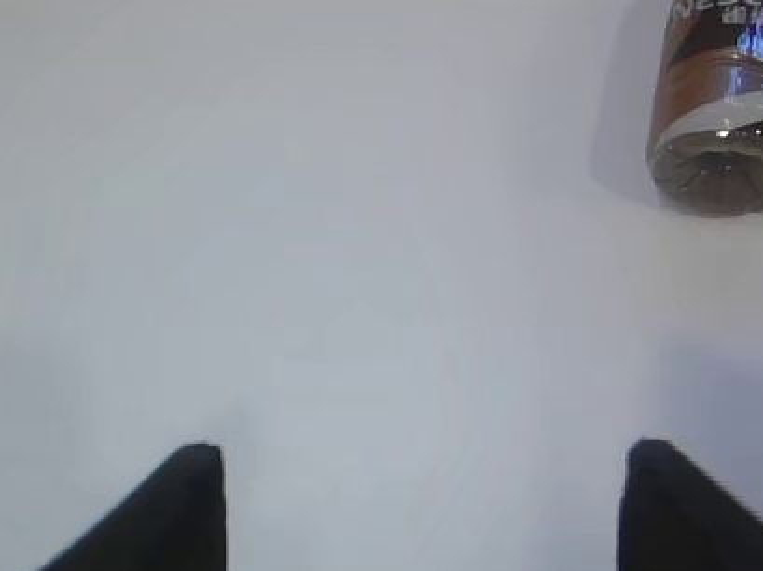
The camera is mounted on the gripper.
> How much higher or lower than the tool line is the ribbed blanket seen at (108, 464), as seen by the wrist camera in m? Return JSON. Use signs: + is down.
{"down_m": null}
> how much distance between gripper fingers and the coffee
Use m. Return JSON.
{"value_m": 0.266}
